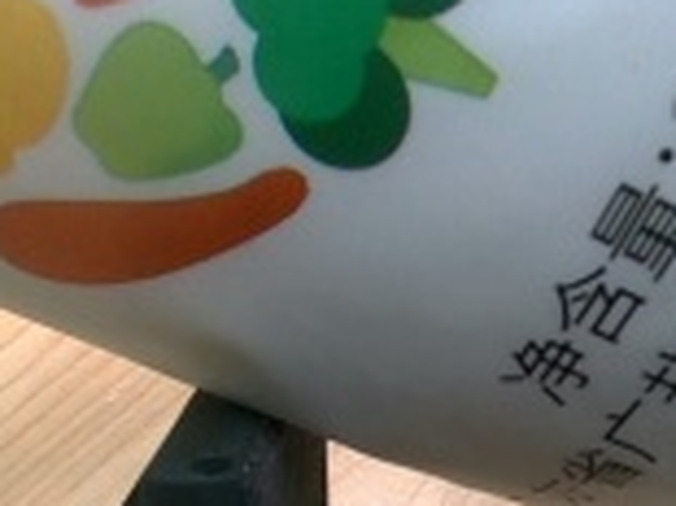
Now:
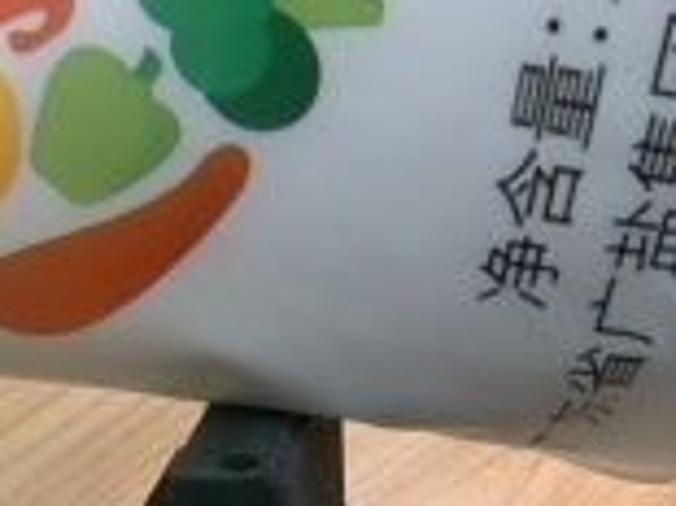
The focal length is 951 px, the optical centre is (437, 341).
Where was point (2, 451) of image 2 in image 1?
out of view
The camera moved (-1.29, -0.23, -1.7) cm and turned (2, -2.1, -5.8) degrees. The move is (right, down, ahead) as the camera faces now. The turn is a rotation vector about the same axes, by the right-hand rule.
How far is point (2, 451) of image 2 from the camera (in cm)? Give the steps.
Match in image 1: out of view, so can't triangulate
Depth by eye ≈ 20.4 cm
